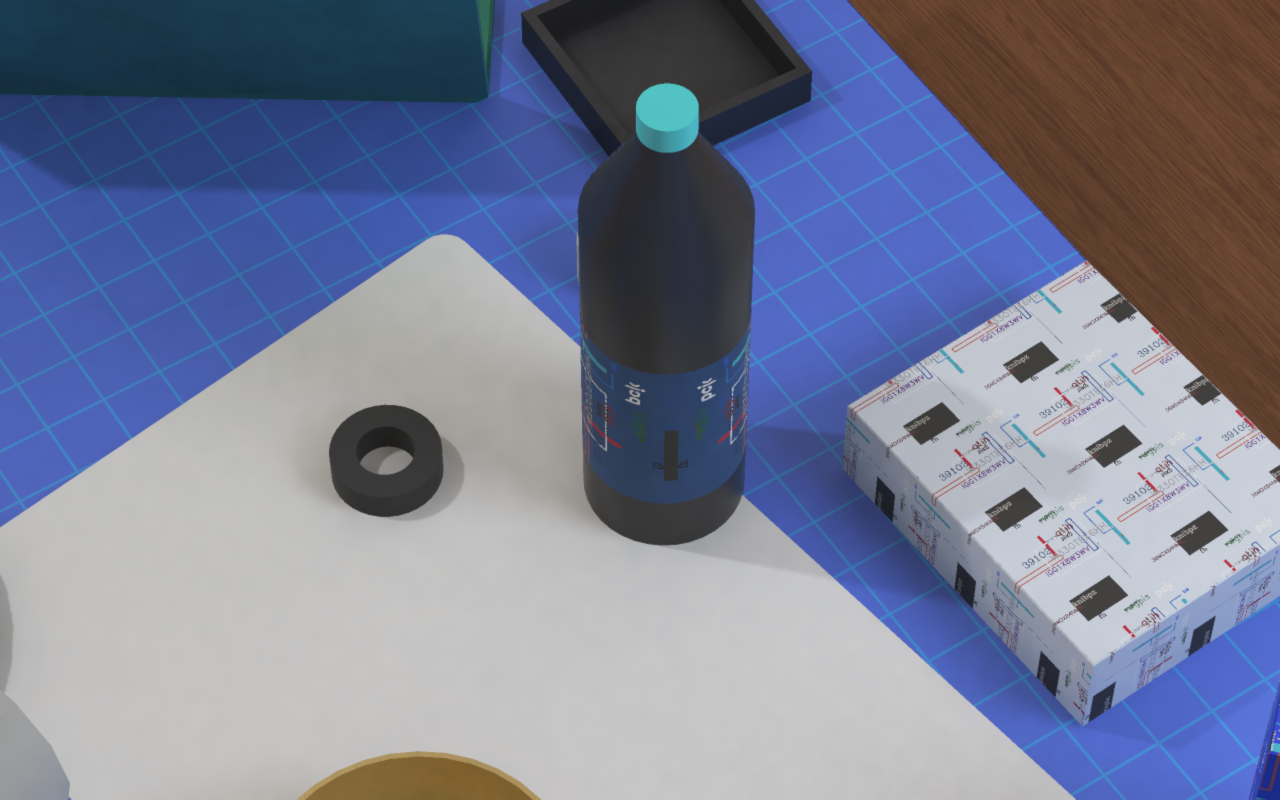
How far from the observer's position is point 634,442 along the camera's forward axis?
1.966 m

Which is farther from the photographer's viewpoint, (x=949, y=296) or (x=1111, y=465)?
(x=949, y=296)

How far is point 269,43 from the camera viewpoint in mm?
2141

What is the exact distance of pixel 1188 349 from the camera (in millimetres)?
2949

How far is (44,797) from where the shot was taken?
4.290 feet

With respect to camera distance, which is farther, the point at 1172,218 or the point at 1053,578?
the point at 1172,218

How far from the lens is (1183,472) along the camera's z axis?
1.994 metres

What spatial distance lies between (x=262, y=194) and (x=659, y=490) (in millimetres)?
338

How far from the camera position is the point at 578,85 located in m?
2.197

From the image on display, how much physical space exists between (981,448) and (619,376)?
21.0cm

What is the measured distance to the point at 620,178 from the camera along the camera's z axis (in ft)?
6.040

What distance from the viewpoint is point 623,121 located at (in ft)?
7.256

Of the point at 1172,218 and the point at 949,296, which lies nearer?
the point at 949,296

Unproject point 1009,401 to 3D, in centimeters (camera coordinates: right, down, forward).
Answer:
(19.7, 0.1, 202.1)

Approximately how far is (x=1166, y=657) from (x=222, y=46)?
2.082 feet

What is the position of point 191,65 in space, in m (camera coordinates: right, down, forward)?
(-0.258, -0.192, 2.177)

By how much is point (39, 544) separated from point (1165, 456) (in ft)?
1.981
